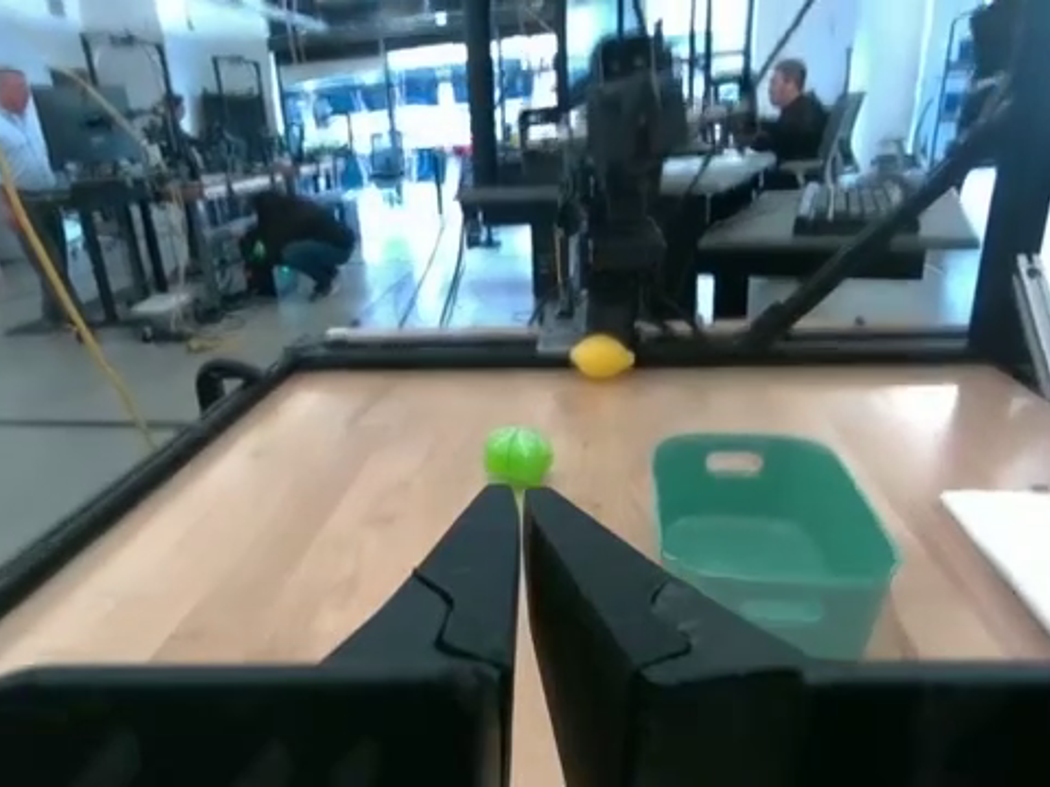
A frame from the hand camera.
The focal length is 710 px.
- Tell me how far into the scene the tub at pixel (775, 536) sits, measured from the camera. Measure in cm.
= 41.8
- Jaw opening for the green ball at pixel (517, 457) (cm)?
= 4.7
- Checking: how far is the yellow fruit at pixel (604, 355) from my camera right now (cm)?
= 69.3
